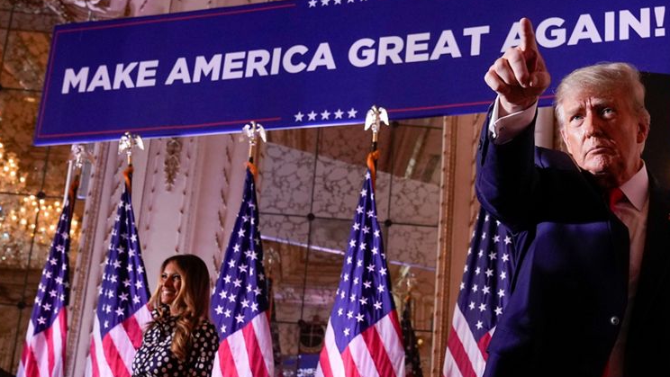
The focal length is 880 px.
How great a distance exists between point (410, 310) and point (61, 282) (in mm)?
1982

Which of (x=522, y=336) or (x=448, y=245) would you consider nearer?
(x=522, y=336)

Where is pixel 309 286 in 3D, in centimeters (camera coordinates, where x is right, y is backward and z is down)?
(-16, -536, 60)

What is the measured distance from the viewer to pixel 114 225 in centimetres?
515

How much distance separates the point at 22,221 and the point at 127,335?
5.34ft

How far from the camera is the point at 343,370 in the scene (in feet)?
12.8

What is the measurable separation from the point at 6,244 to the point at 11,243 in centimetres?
3

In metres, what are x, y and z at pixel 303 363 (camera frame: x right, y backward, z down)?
(-0.19, -5.15, 1.04)

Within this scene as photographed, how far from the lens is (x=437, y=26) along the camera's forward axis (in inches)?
136

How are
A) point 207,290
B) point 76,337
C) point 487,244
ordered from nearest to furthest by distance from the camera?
point 207,290
point 487,244
point 76,337

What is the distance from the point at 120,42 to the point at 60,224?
116cm

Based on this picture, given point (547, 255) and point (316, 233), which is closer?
point (547, 255)

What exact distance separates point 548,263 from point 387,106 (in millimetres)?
2223

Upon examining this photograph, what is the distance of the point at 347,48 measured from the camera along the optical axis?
11.8 feet

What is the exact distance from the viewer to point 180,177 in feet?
17.7

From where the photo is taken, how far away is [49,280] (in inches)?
183

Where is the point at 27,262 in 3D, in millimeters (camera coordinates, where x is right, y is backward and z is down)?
(-1882, -5492, 456)

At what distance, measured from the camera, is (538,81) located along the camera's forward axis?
1167 millimetres

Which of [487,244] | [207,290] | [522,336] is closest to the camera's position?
[522,336]

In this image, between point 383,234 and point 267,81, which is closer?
point 267,81

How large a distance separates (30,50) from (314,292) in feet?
8.23

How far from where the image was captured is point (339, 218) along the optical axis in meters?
5.59

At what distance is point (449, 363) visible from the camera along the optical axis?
384cm
